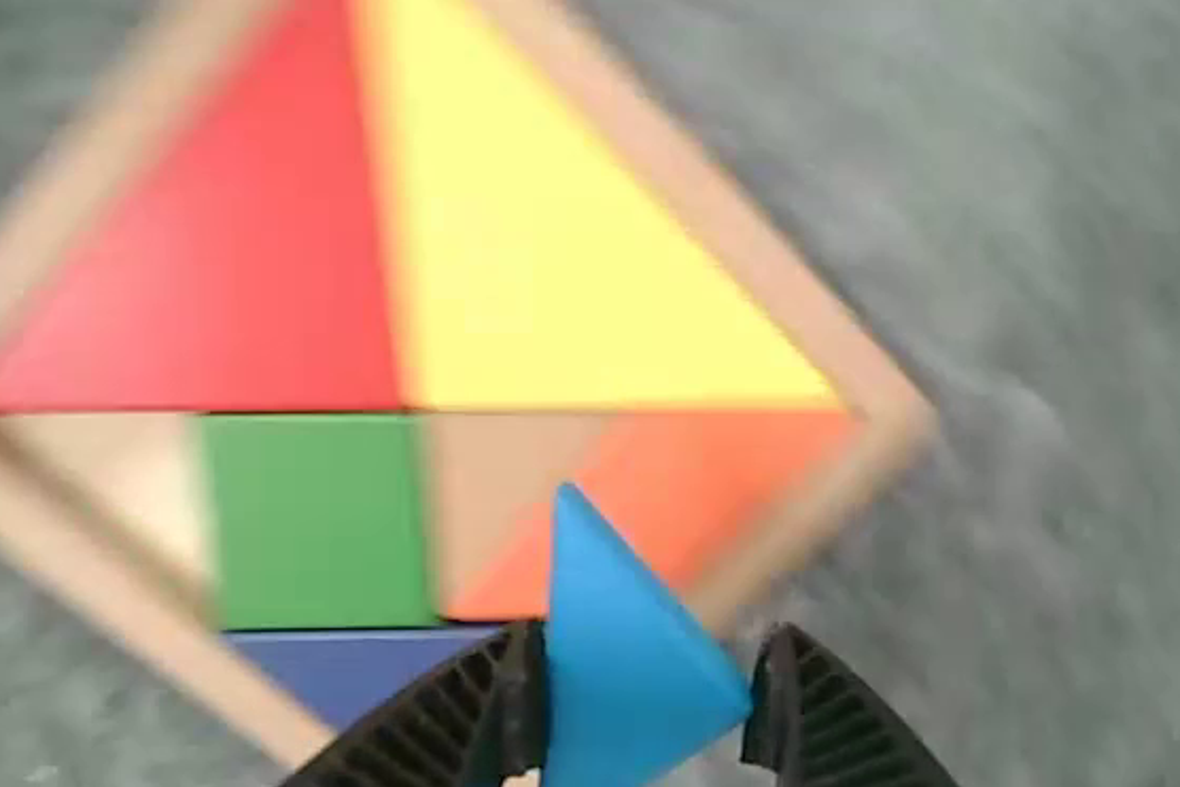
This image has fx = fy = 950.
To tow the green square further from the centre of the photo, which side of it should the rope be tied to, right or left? left
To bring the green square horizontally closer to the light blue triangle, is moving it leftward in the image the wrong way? yes
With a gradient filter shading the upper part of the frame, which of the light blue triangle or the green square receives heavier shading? the green square
